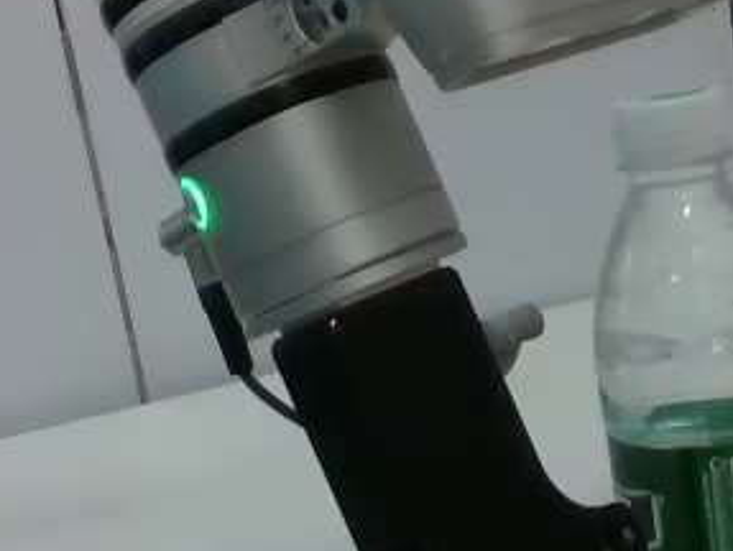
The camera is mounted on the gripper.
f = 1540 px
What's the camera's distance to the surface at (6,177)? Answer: It's roughly 855 mm from the lens.
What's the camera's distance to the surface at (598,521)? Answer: It's roughly 350 mm from the lens.
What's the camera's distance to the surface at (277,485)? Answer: It's roughly 706 mm from the lens.
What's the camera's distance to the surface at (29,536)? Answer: It's roughly 694 mm from the lens.
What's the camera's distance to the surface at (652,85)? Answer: It's roughly 951 mm from the lens.
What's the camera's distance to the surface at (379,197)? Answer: It's roughly 334 mm from the lens.
